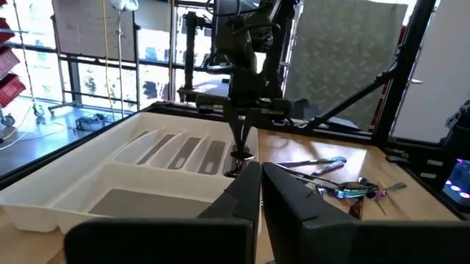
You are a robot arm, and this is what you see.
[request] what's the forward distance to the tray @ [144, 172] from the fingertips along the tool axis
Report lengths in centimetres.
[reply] Approximately 24.4 cm.
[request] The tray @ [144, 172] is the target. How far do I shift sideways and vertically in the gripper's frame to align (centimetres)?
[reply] Left by 16.2 cm, then down by 13.5 cm.
